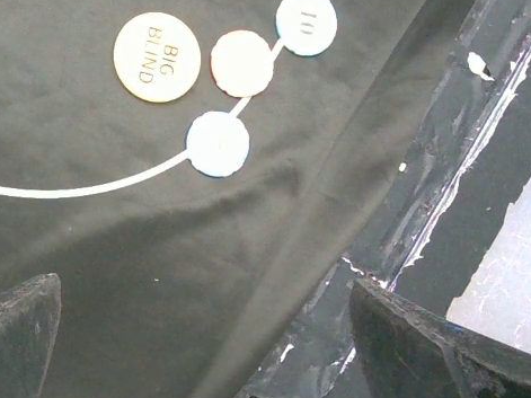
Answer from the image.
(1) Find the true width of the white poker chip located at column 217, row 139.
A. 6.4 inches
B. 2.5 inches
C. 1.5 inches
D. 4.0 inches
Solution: C
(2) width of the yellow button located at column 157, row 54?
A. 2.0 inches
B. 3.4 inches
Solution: A
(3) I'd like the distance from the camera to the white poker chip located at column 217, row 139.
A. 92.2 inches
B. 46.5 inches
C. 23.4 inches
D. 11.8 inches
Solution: D
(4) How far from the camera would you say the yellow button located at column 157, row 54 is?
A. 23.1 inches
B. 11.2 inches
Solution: B
